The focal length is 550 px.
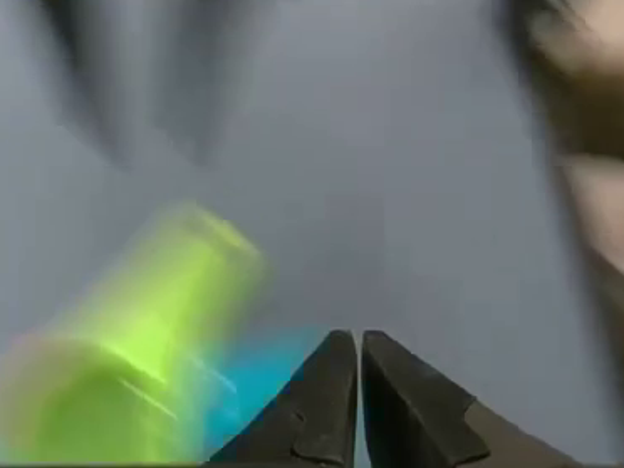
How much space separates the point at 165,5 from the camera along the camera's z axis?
35.6 centimetres

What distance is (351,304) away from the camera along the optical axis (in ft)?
0.904

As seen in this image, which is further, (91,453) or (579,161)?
(579,161)

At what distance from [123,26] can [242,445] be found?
346 mm

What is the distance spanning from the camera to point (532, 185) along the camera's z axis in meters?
0.317

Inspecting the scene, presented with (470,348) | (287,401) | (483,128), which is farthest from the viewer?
(483,128)

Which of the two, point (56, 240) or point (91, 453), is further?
point (56, 240)

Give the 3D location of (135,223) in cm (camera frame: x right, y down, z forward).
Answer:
(-9.6, -0.5, 29.6)

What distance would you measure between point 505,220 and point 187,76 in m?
0.208

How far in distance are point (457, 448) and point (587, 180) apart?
303 millimetres

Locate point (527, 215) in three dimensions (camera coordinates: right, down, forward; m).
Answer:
(0.121, -0.010, 0.306)

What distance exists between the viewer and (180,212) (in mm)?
302

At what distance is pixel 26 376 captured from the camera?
24.7 centimetres

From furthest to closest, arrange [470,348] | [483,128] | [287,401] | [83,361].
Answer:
[483,128] > [470,348] > [83,361] > [287,401]

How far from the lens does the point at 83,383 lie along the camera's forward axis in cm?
18.9

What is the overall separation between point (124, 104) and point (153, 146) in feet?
0.113

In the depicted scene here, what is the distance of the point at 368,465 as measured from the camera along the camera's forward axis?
24.1 cm

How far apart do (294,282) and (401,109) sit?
13.5 centimetres

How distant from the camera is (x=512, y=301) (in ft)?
0.917

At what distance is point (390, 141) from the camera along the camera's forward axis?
0.331m

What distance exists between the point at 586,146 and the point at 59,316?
31.6 centimetres

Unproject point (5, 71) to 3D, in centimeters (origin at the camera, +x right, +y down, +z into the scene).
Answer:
(-18.5, -9.8, 32.9)

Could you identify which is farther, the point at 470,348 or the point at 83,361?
the point at 470,348
